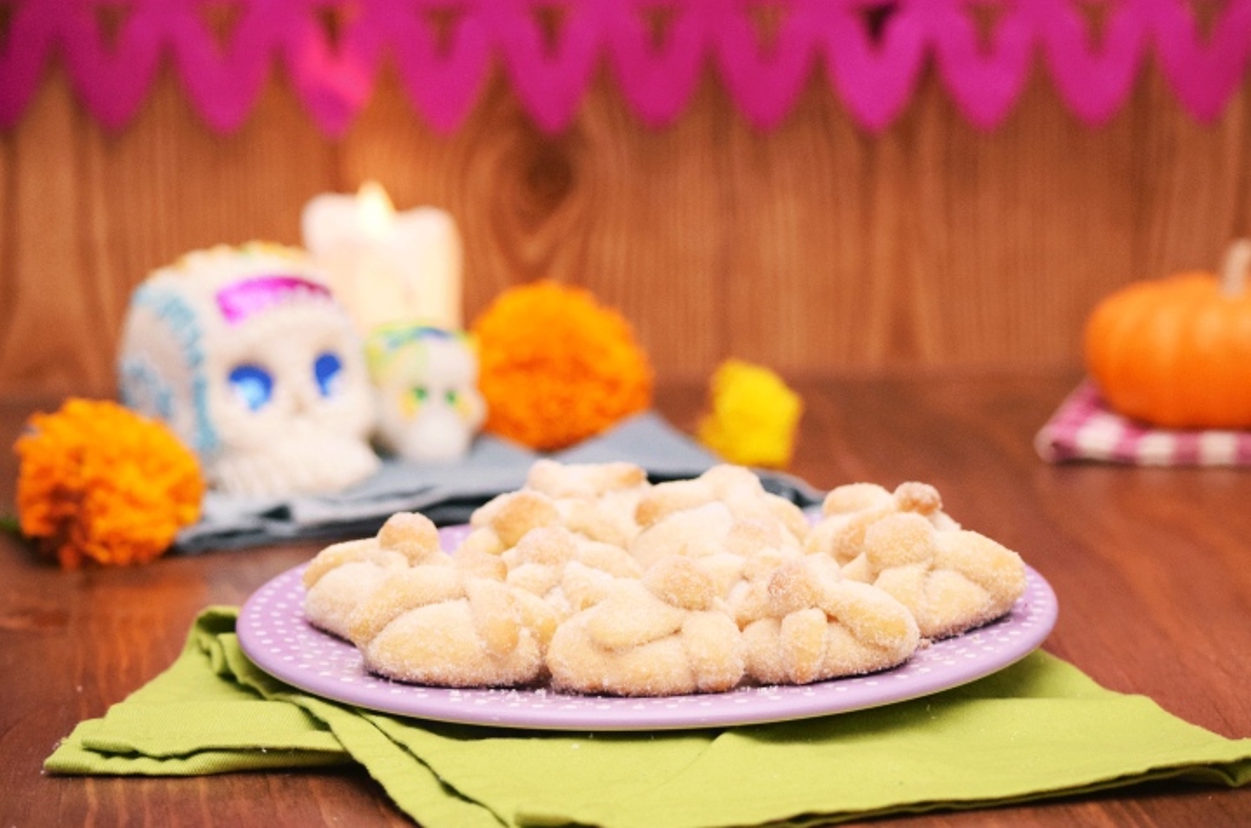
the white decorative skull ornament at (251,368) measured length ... 0.13 metres.
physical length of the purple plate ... 0.25 metres.
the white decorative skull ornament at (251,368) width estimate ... 0.09 metres.
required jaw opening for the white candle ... 0.06 metres.
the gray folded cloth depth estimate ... 1.21 metres.
